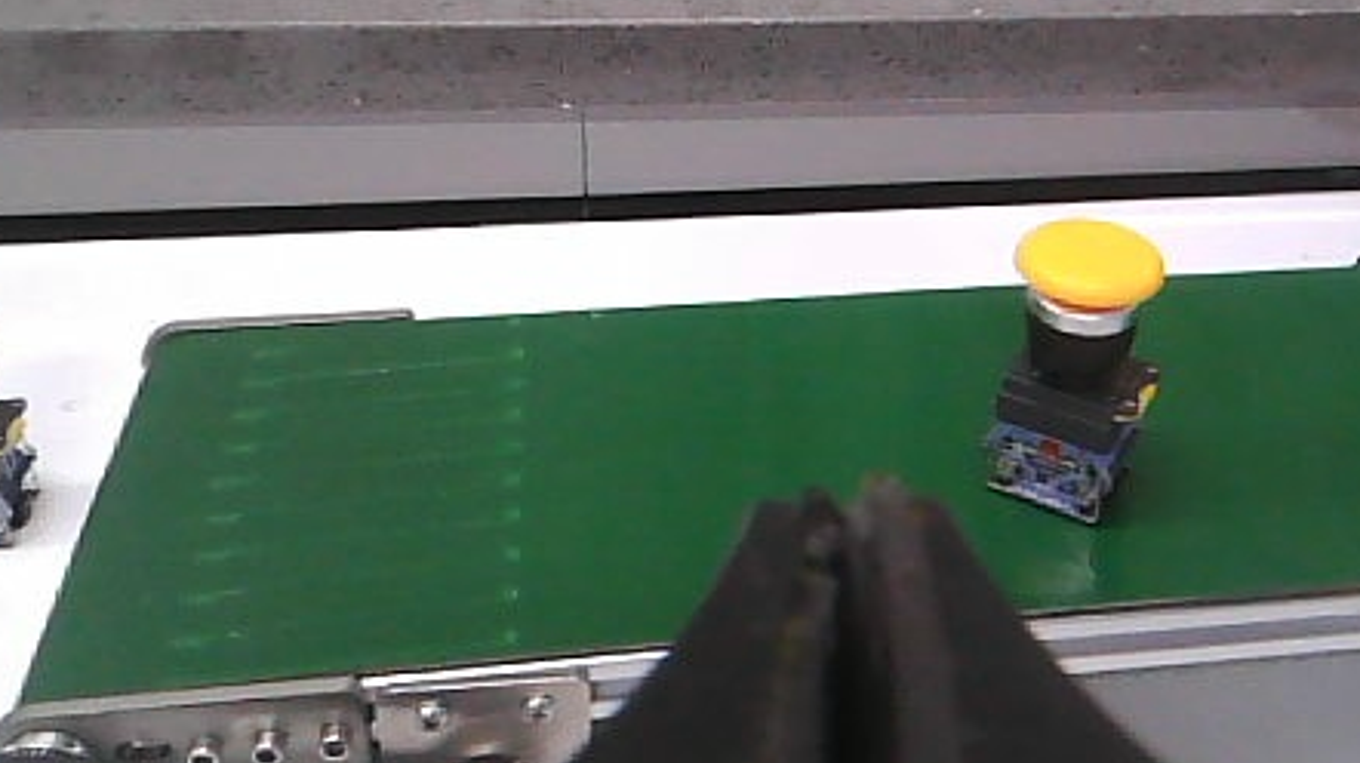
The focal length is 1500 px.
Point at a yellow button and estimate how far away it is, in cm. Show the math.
Location: (1090, 266)
Edges: (1016, 264), (1164, 264)
Apparent size = 1164 - 1016 = 148 px
True size: about 3.8 cm
Distance = focal length * true size / apparent size = 1500 * 3.8 / 148 = 38.5 cm
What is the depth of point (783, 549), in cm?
10.7
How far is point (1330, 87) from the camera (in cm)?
68.7
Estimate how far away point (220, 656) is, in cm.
35.5
